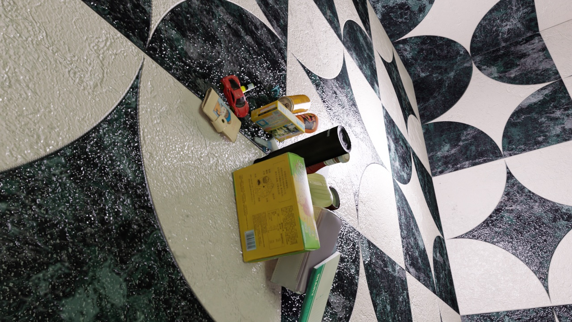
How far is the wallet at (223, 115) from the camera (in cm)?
94.6
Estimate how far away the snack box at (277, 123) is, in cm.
111.0
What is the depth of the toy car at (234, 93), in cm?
100.3
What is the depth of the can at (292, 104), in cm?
126.2
